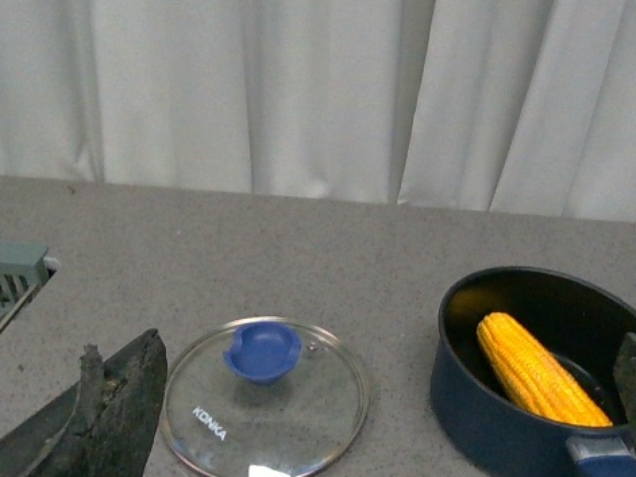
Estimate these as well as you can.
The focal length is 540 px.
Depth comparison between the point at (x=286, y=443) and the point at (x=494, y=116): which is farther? The point at (x=494, y=116).
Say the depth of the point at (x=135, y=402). About 8.4 cm.
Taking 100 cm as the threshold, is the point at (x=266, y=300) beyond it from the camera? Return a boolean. False
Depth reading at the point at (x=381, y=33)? About 60.6 cm.
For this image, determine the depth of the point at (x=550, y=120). About 63.8 cm.
